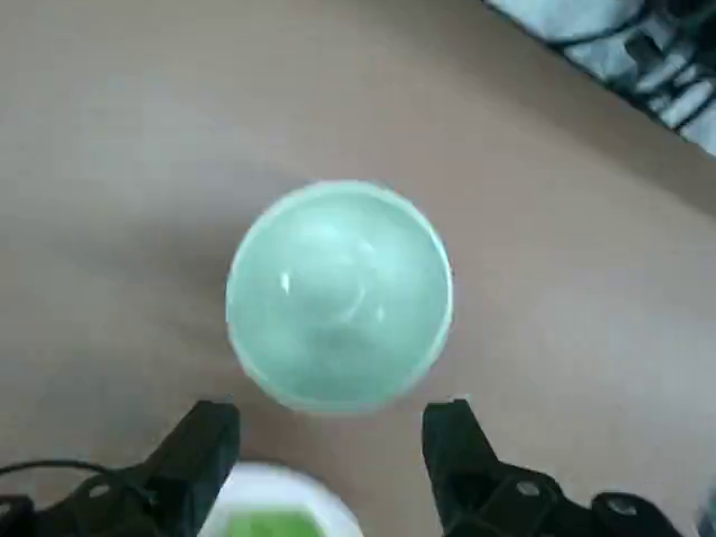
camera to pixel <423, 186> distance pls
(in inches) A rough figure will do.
11

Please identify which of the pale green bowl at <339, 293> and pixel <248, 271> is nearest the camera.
pixel <248, 271>

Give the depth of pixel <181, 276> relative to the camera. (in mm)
255

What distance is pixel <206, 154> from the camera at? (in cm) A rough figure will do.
25

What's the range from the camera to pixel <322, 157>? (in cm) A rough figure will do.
27

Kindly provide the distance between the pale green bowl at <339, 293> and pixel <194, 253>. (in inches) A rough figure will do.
4

